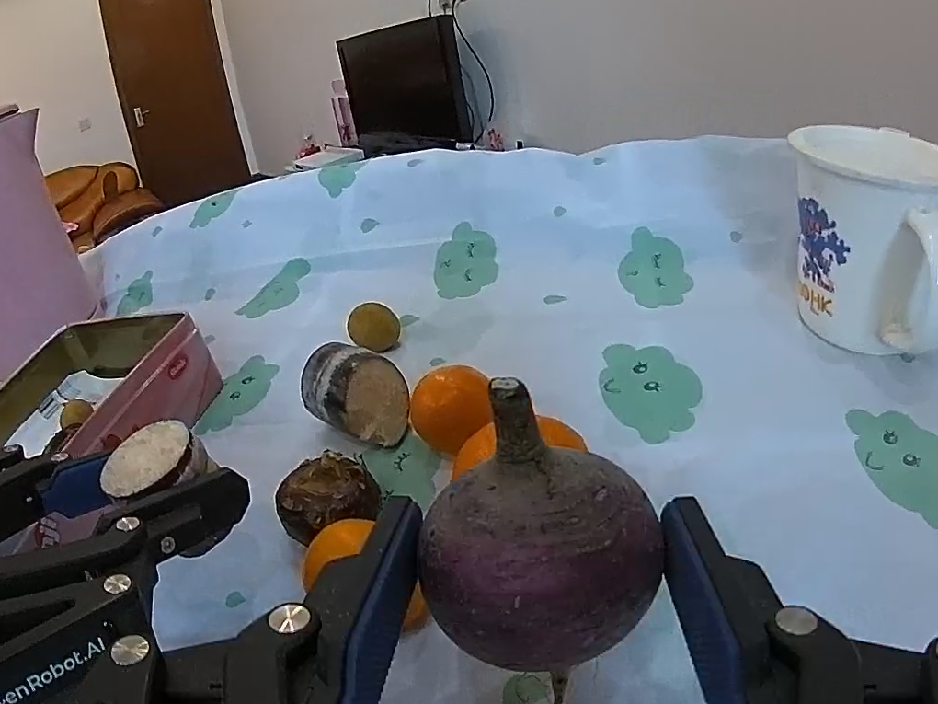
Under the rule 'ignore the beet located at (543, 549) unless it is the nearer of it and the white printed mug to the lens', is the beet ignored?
No.

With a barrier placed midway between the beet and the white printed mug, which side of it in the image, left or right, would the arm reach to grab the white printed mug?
Right.

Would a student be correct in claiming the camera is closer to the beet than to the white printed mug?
Yes.

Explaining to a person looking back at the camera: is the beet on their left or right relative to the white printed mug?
Right.

